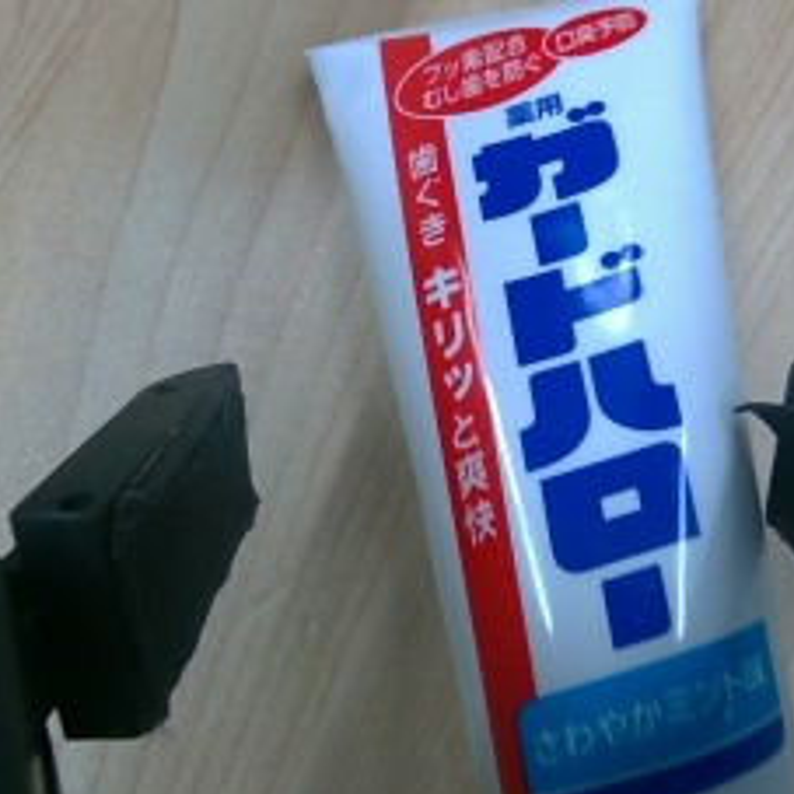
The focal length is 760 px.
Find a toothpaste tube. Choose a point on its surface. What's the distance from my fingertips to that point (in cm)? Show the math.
Where the fingertips would meet: pixel (526, 433), depth ≈ 11.2 cm
Toothpaste tube: pixel (515, 120), depth ≈ 10.9 cm
Forward = object depth - fingertip depth = 10.9 - 11.2 = -0.3 cm
Right of the fingertips ≈ -0.2 cm
Down from the fingertips ≈ -4.5 cm
Straight-line distance = √(forward² + right² + down²) = √((-0.3)² + (-0.2)² + (-4.5)²) = 4.5 cm
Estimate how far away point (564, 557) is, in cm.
9.0
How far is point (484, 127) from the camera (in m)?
0.109
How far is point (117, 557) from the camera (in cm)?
6.9
